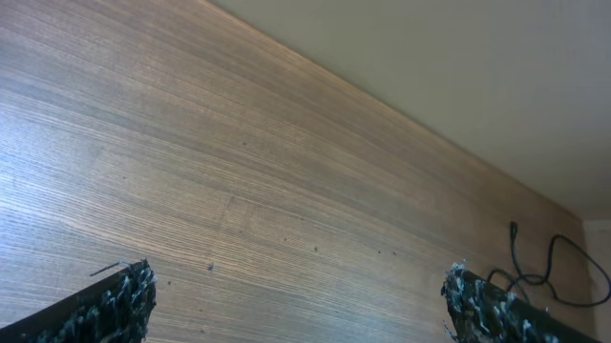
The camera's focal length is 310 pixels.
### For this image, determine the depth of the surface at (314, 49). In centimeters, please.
Somewhere near 53.0 cm.

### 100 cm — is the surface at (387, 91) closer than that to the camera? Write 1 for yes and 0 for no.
1

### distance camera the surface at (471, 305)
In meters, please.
It's roughly 0.085 m from the lens.

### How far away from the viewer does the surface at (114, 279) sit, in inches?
The surface at (114, 279) sits about 3.1 in away.

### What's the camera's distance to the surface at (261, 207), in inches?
Roughly 17.4 in.

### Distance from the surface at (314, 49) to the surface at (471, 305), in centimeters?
About 51.1 cm, straight-line.

